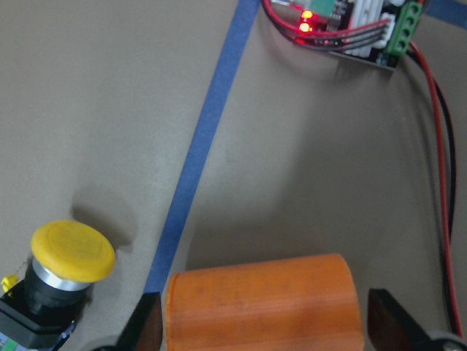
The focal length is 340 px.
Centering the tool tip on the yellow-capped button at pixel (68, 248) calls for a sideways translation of 3.4 in left.
